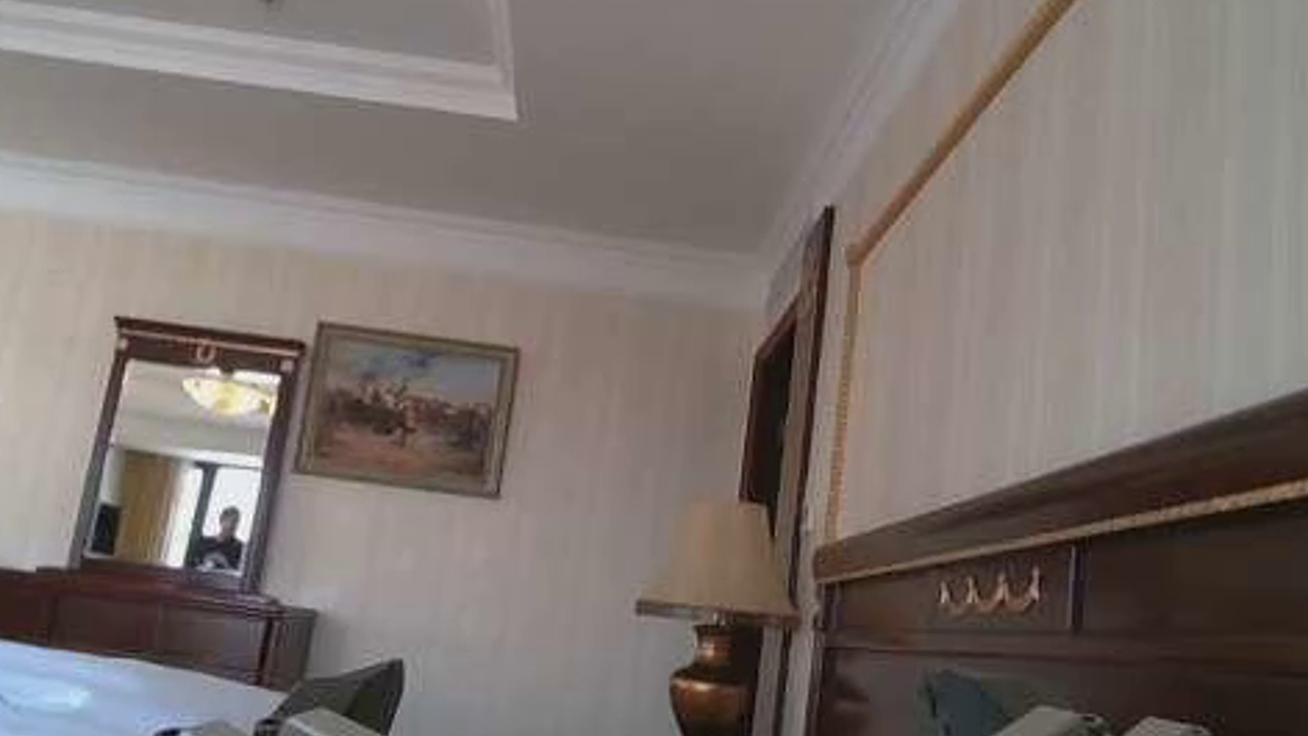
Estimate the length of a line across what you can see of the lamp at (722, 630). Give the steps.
Actual size ≈ 56.7 cm
Edges: (686, 511), (749, 716)
Size in the image = √((749 − 686)² + (716 − 511)²) = 214 px
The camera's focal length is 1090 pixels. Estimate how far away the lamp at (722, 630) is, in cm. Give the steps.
Depth = focal length × actual size / size in the image = 1090 × 56.7 / 214 = 288.8 cm
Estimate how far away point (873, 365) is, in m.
2.55
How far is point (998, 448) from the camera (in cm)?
168.7
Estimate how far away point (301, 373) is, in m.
4.32
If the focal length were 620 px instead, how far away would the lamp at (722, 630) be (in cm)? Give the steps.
Depth = focal length × actual size / size in the image = 620 × 56.7 / 214 = 164.3 cm
